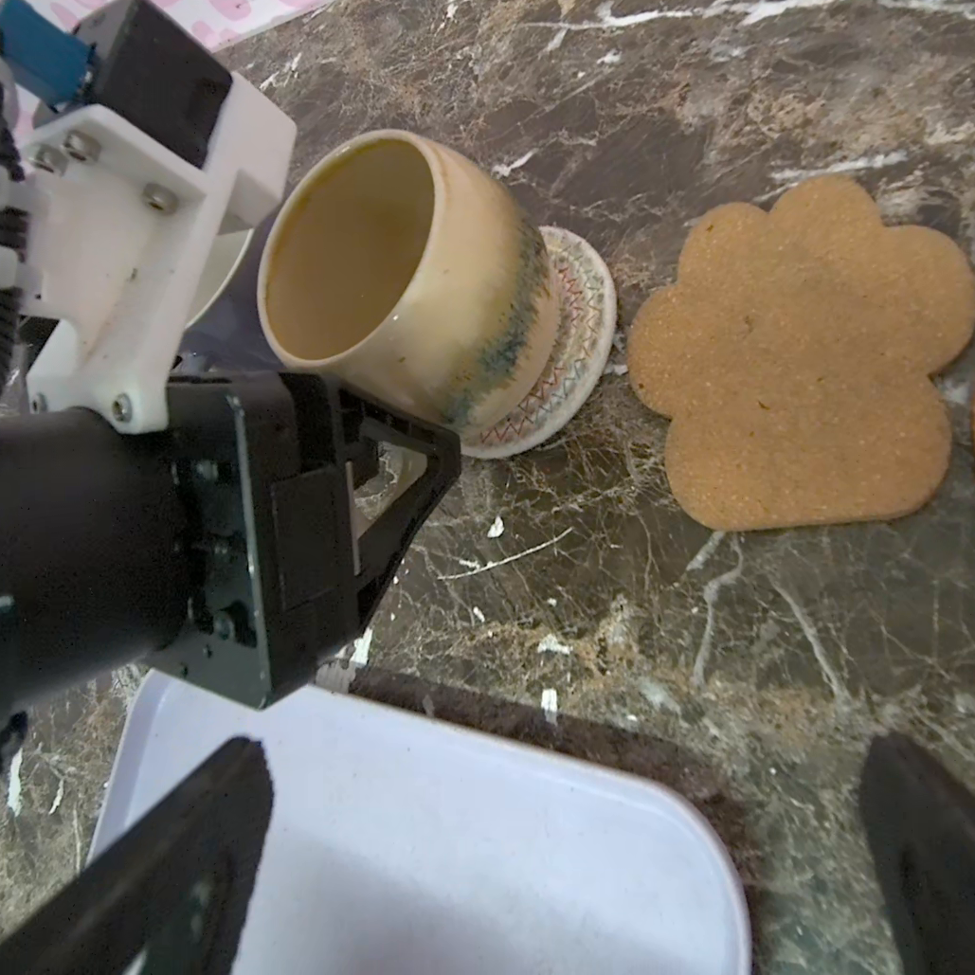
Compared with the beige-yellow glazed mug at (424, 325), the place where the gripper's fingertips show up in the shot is lower.
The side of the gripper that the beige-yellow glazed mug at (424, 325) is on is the left.
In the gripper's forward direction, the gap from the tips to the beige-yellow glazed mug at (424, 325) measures 128 mm.
